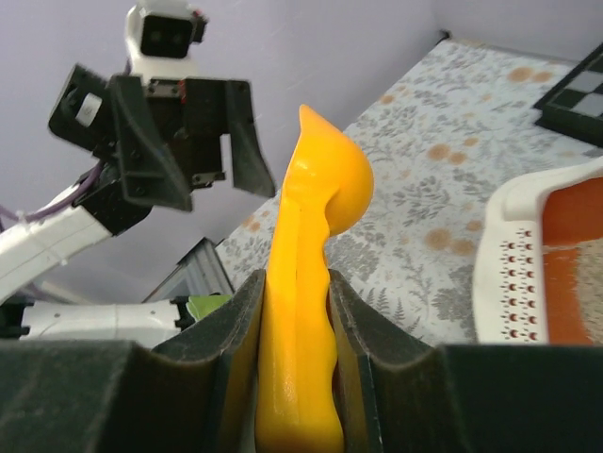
**Question:** how far is it pixel (467, 277) to pixel (269, 272)
Give it in metres. No need to be exact. Use a full sentence.
**Answer:** The actual distance between pixel (467, 277) and pixel (269, 272) is close to 0.46 m.

**Question:** From the camera, how far is pixel (204, 436)? Give it in metres. No need to be exact. Tell me briefly.
**Answer:** Looking through the camera, pixel (204, 436) is about 0.06 m away.

**Question:** what is distance of pixel (444, 173) to the camera
Give it in metres. No need to be exact. Tell me briefly.
**Answer:** Measured from the camera, pixel (444, 173) is 0.63 m away.

**Question:** Please tell me the depth of pixel (269, 272) as seen from the camera. Give it in metres. No need to be exact. Tell me briefly.
**Answer:** The scene depth at pixel (269, 272) is 0.13 m.

**Question:** How far does the camera sit from pixel (246, 142)? Give it in metres. No need to be exact. Tell me briefly.
**Answer:** The range from the camera to pixel (246, 142) is 0.33 m.

